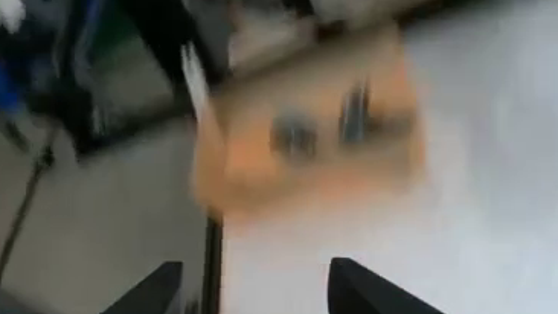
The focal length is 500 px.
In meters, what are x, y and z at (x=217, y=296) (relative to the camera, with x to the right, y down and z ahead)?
(-0.066, 0.147, 0.508)

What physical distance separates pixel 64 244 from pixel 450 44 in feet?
5.184

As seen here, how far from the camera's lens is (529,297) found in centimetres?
40.6

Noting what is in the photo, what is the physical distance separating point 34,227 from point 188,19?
1620 mm

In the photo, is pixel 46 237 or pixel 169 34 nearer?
pixel 169 34

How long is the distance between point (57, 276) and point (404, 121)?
150.7 centimetres

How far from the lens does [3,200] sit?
2.124 m

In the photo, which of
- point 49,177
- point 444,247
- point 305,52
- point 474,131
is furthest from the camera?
point 49,177

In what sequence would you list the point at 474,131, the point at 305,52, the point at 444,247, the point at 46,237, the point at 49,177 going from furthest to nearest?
the point at 49,177, the point at 46,237, the point at 305,52, the point at 474,131, the point at 444,247

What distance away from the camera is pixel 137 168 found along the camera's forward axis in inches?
76.76

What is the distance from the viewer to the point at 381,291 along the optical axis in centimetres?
8.9

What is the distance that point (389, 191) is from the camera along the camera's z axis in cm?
52.9

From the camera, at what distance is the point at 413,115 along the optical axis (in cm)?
57.9

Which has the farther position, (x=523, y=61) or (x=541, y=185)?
(x=523, y=61)

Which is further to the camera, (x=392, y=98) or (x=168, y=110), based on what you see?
(x=168, y=110)

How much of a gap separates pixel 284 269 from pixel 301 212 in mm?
73

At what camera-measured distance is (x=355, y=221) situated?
0.517 metres

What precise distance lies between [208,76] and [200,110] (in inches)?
3.17

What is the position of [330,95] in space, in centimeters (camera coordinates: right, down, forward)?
(6.1, -7.8, 65.7)

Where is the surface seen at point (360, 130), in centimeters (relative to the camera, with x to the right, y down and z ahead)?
(8.8, -2.9, 58.1)

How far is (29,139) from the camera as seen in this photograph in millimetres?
2492

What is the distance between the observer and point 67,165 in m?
2.173

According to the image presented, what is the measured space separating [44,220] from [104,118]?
1371mm
